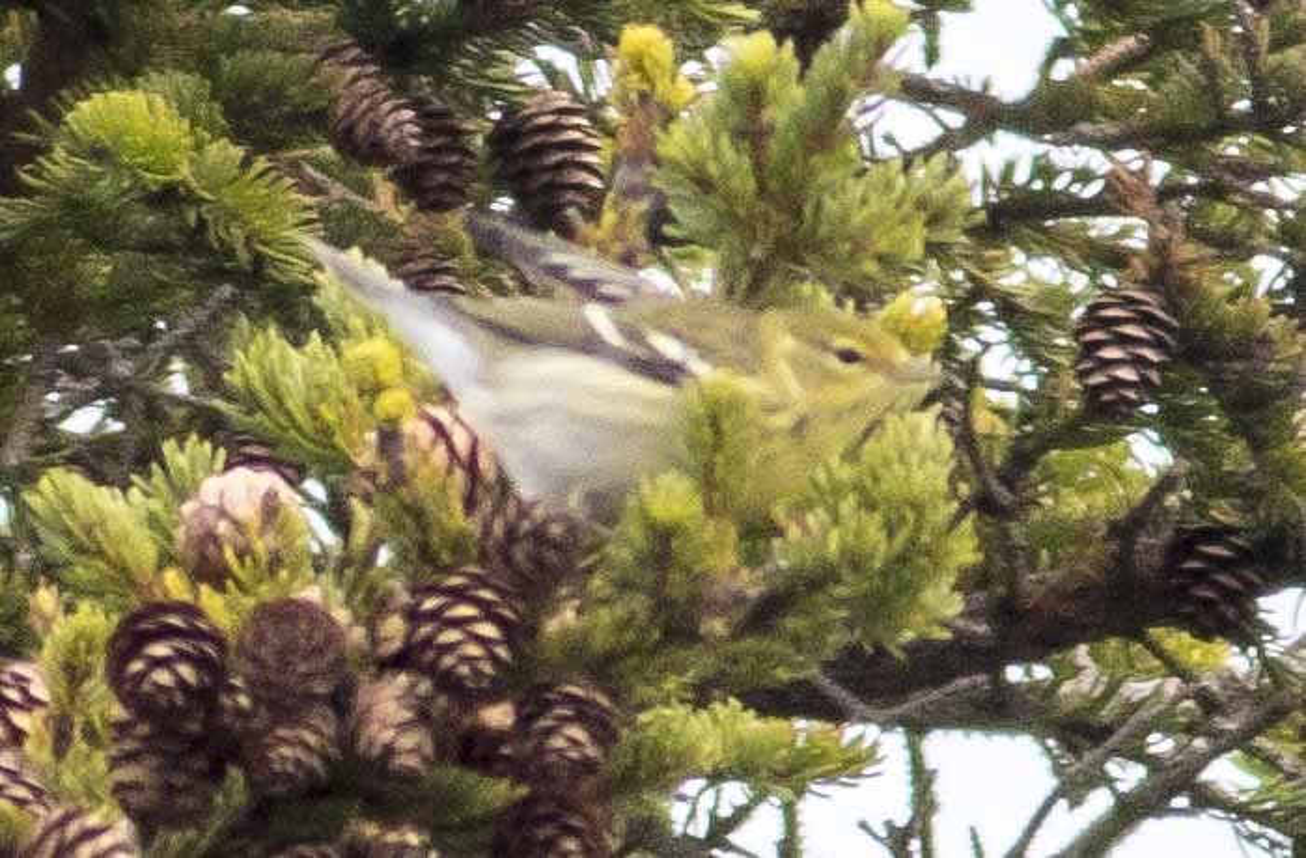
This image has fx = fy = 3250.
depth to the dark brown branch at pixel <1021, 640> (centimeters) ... 75.7
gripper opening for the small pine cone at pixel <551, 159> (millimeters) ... 23
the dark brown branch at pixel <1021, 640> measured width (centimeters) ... 1.6
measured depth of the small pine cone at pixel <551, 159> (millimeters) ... 710
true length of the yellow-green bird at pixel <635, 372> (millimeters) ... 117
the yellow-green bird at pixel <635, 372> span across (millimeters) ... 43
